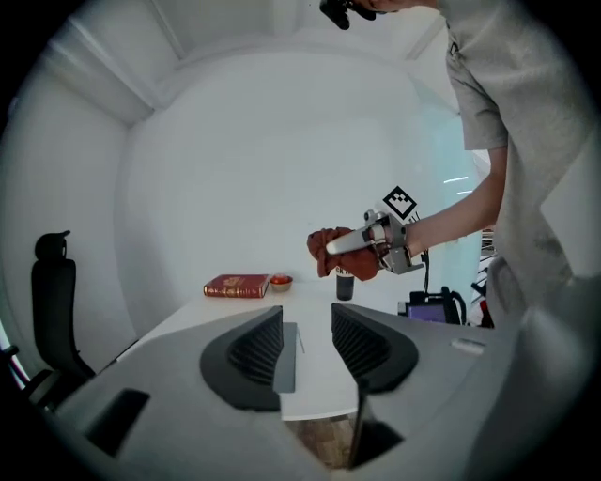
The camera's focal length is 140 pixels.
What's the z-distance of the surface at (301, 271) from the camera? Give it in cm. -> 76 cm
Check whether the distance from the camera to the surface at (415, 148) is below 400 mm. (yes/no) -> no
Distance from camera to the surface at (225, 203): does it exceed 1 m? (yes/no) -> no
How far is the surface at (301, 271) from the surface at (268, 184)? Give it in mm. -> 510 mm
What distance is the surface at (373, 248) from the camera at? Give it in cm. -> 25 cm
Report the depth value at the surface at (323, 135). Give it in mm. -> 726 mm
